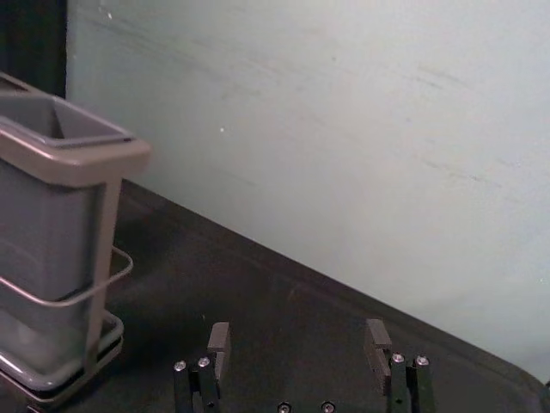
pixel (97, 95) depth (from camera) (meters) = 0.807
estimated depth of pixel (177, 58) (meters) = 0.716
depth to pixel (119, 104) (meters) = 0.797
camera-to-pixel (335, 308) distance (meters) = 0.378
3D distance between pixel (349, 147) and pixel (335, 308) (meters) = 0.378
